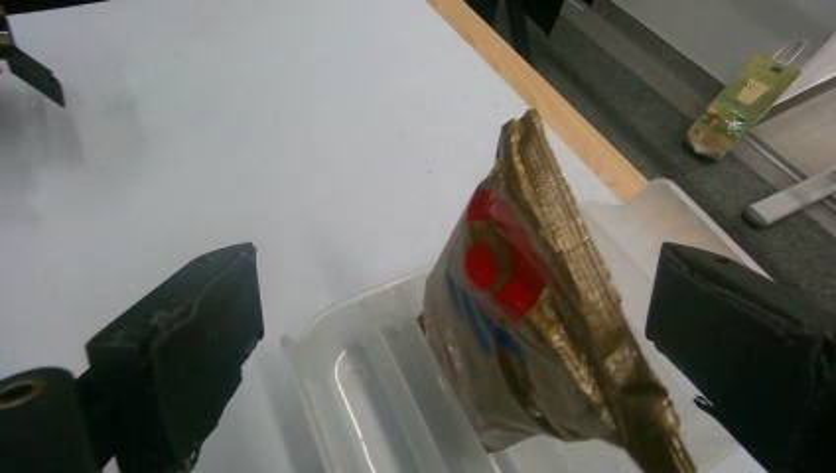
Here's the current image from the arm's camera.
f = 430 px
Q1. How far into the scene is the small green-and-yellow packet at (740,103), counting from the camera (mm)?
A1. It's 1285 mm away.

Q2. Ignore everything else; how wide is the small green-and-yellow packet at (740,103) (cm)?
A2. Roughly 13.8 cm.

